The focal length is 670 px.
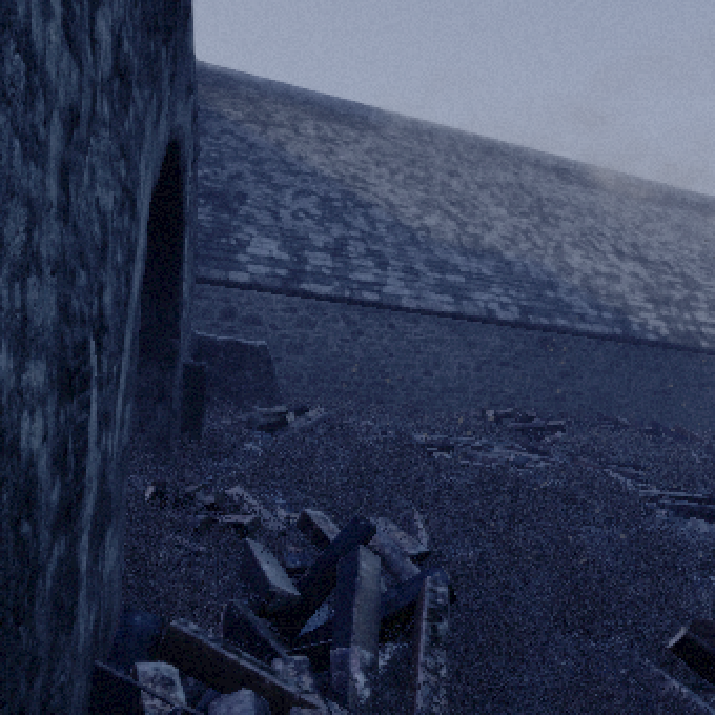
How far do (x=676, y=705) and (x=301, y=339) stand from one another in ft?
44.6

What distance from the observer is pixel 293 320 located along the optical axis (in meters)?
16.2

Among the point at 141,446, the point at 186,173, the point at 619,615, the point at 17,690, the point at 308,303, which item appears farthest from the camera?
the point at 308,303

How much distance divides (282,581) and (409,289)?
13.2m

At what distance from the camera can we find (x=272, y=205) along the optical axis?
17807mm

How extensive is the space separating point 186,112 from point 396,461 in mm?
4867

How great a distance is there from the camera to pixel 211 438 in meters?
9.86

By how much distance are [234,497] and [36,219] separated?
5743 millimetres

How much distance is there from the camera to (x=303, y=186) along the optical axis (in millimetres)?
18755

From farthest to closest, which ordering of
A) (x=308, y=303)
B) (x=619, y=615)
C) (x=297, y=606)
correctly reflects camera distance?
(x=308, y=303) > (x=619, y=615) > (x=297, y=606)

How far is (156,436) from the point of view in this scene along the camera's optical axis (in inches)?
337

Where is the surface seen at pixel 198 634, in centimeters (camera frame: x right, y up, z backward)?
(-81, -144, -344)

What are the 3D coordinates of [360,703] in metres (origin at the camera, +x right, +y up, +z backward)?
(0.02, -1.83, -3.37)

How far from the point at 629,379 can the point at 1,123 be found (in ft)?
64.6

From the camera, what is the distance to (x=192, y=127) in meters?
7.69

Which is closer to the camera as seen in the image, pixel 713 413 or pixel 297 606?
pixel 297 606

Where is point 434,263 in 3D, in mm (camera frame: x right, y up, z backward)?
(2104, 2401, -18162)

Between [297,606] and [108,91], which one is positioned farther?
[297,606]

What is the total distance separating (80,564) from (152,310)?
20.9 ft

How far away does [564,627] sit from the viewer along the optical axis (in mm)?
4687

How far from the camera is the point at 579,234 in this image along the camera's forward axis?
21643 millimetres

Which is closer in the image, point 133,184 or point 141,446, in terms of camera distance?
point 133,184

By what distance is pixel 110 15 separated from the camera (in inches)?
98.3
